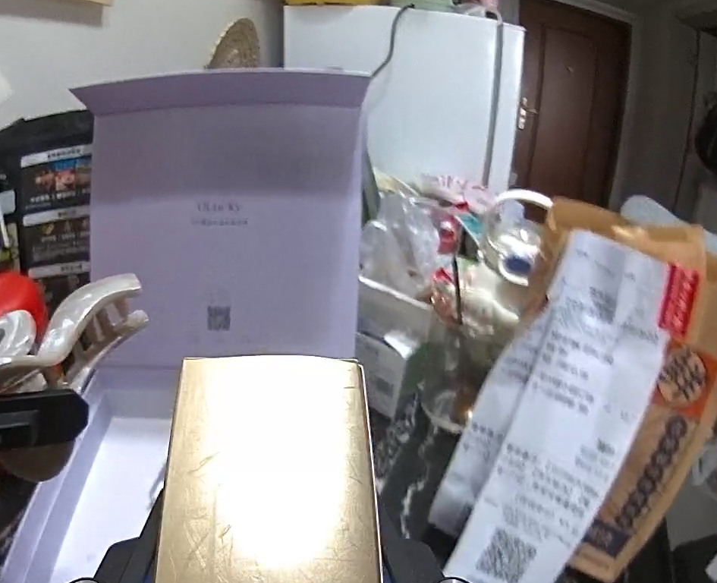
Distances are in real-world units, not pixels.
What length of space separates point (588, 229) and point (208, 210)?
27.7 centimetres

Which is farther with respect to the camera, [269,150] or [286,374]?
[269,150]

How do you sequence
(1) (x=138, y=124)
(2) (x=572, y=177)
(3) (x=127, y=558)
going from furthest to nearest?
1. (2) (x=572, y=177)
2. (1) (x=138, y=124)
3. (3) (x=127, y=558)

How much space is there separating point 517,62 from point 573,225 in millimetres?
744

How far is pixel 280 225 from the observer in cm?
36.4

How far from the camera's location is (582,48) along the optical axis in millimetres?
3020

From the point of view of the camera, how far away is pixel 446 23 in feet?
2.771

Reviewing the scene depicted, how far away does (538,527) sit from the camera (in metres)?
0.252

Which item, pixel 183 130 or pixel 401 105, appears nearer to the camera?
pixel 183 130

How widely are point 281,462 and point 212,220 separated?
297 millimetres

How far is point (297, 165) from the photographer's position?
36.2cm

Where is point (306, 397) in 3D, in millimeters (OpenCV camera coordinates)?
(-11, 24, 103)

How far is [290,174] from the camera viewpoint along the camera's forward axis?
362 mm

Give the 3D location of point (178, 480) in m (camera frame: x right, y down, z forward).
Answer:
(-0.036, 0.038, 0.084)

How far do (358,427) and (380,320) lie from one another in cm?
32.9

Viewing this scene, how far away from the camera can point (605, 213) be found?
29.6cm

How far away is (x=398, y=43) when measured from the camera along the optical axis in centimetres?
87.8

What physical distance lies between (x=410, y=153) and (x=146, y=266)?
73.0cm

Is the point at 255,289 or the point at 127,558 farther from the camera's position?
the point at 255,289

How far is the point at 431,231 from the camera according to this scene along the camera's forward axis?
496mm

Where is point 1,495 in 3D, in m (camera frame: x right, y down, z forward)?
(-0.288, 0.158, 0.271)

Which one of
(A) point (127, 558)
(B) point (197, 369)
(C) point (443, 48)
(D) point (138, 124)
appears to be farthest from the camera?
(C) point (443, 48)

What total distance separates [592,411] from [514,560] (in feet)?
0.350
